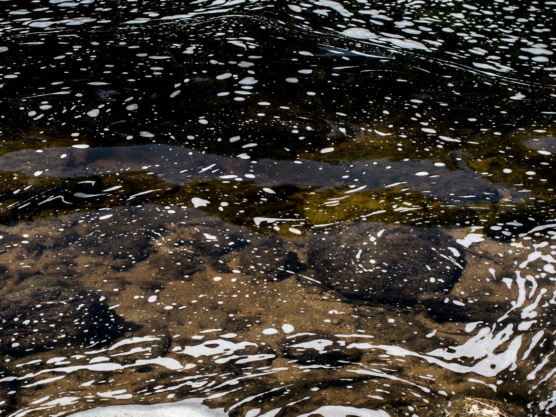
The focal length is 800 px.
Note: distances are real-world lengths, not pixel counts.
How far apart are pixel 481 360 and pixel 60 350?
1665 mm

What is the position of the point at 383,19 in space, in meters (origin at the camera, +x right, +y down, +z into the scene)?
(0.78, -1.41, 6.31)

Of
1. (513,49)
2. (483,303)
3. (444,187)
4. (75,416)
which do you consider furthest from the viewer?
(513,49)

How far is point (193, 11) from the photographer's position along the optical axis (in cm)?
618

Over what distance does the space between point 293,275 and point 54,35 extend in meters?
2.99

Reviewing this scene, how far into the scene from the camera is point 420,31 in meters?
6.15

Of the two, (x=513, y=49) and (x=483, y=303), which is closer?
(x=483, y=303)

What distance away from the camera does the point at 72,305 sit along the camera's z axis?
3.26m

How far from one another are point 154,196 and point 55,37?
6.87 feet

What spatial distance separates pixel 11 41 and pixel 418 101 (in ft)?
9.04

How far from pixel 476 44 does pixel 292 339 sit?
11.5 feet

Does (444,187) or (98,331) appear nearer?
(98,331)

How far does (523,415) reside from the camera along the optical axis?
296 centimetres

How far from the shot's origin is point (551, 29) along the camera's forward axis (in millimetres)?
6322

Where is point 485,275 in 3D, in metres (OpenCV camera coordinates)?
(0.92, 0.31, 3.68)

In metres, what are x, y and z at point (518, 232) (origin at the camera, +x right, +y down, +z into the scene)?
(1.14, 0.12, 3.98)

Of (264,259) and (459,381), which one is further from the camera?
(264,259)

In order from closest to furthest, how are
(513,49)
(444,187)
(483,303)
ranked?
(483,303), (444,187), (513,49)

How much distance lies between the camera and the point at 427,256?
12.4ft

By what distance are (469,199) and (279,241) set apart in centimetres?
107

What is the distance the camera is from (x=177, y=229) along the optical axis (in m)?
3.82

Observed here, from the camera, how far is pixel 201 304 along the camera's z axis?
3345 millimetres

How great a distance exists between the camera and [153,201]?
4.01 meters
